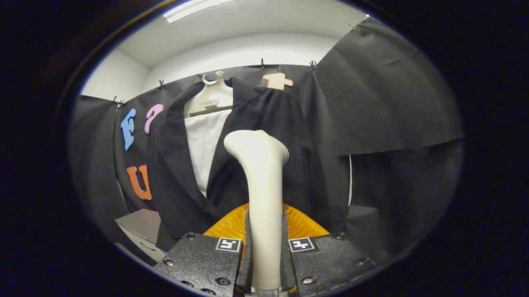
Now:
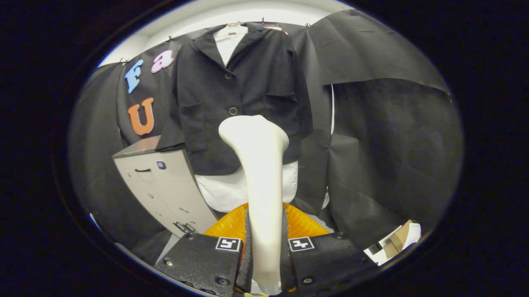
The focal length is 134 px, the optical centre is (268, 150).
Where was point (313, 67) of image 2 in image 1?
[324, 129]
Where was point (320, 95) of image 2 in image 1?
[336, 169]
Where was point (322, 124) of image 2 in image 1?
[338, 200]
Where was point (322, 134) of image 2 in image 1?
[338, 209]
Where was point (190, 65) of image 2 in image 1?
[155, 173]
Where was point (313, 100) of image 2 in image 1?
[327, 172]
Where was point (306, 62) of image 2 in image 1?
[315, 123]
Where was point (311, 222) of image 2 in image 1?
on the gripper
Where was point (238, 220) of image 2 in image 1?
on the gripper
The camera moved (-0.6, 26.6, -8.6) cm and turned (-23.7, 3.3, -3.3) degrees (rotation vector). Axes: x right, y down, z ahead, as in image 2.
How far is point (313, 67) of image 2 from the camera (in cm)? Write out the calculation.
Same point in image 1: (324, 129)
Lens distortion: too large to triangulate
Estimated depth ≈ 73.7 cm
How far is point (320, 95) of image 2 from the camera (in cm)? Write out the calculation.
Same point in image 1: (336, 169)
Lens distortion: too large to triangulate
Estimated depth ≈ 80.6 cm
